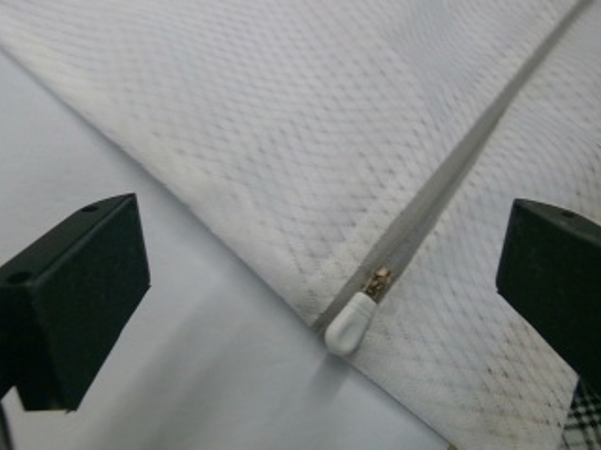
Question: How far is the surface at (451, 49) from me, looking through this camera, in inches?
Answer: 9.0 in

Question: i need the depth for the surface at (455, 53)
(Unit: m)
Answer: 0.227 m

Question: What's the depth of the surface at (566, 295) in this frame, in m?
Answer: 0.083 m

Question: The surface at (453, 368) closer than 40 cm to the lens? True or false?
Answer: True

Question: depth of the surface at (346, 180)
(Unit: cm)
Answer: 17.3 cm

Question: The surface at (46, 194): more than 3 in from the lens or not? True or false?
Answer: True

